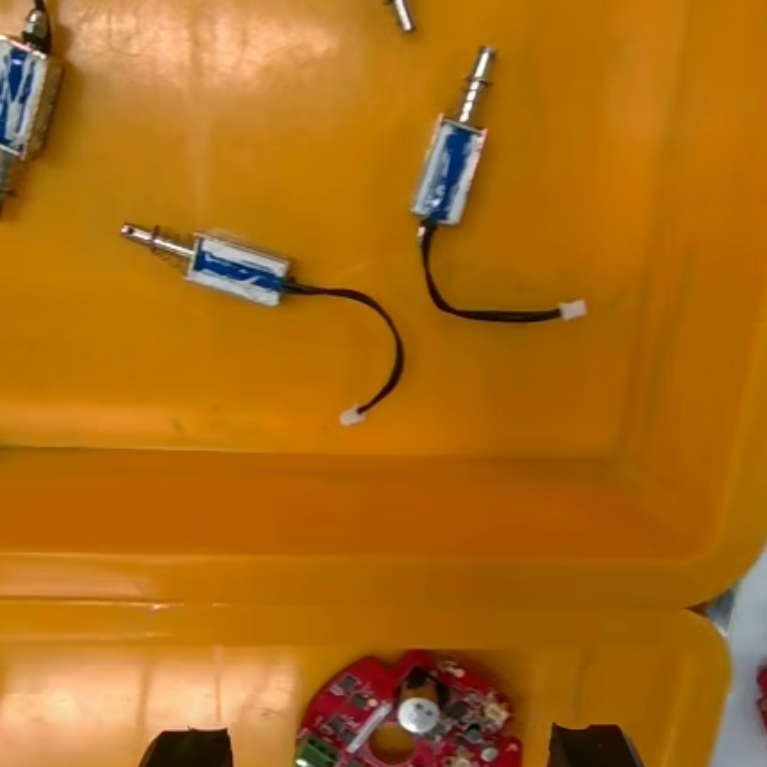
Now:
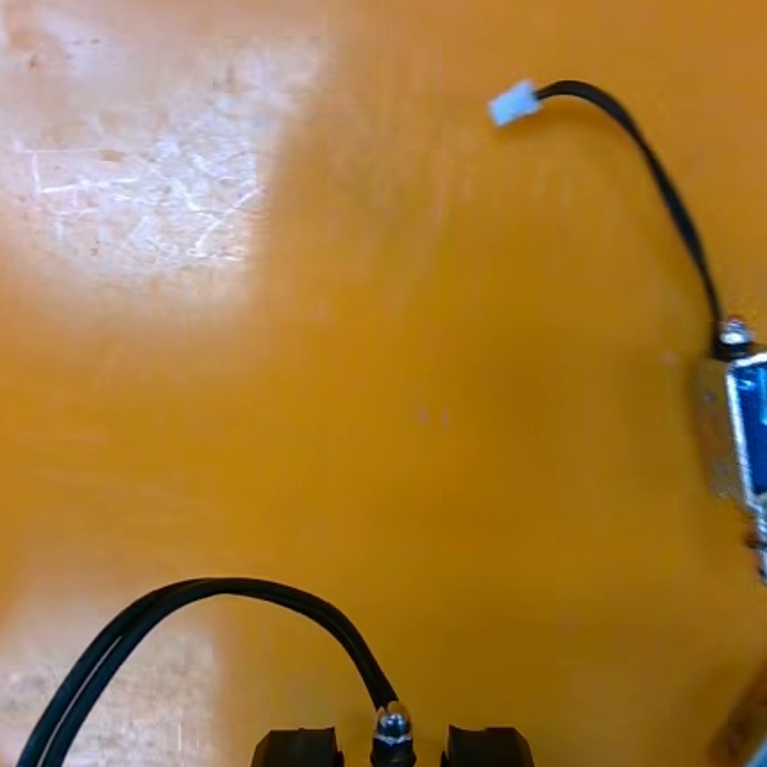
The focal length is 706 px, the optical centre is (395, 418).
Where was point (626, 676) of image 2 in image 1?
[333, 145]
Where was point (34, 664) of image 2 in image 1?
out of view
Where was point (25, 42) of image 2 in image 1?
out of view
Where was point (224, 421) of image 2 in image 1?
out of view
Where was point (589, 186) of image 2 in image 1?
out of view
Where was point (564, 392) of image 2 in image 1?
out of view
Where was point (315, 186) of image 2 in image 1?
out of view
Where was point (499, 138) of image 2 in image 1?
out of view
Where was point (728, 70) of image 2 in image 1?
out of view
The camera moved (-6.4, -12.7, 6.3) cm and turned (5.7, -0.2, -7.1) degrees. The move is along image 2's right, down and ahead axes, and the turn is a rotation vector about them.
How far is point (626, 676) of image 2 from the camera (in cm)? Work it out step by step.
Match in image 1: (333, 145)
Lens distortion: small
Without the rotation = (333, 145) rotated by (-5.7, 0.2, 7.1) degrees = (366, 218)
Parallax in y = 218 - 676 = -458 px
Pixels from centre = 218 - 418 = -200 px
Depth = (focal length * move down - pixels from centre * move ahead) / parallax = (706 * (-12.7) - (-200) * 6.3) / (-458) = (-8966.2 - (-1260)) / (-458) = -7706.2 / (-458) = 16.8 cm
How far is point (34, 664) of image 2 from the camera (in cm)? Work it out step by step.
Match in image 1: out of view, so can't triangulate
Depth by eye ~ 16.1 cm
